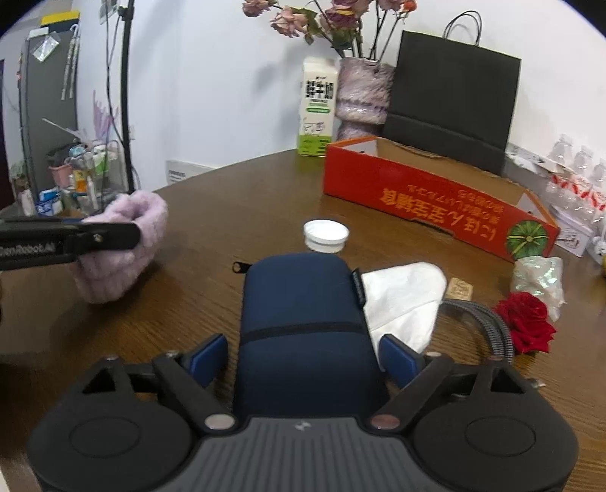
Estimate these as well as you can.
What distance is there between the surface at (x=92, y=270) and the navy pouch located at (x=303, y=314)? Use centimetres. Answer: 14.6 cm.
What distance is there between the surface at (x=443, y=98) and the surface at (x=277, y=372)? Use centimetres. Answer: 56.4 cm.
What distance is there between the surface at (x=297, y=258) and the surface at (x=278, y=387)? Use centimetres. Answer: 8.3 cm.
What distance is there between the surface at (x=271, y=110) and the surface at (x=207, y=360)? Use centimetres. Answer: 83.2 cm.
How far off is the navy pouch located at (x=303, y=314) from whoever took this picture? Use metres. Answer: 0.132 m.
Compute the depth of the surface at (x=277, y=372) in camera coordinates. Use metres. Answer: 0.109 m.
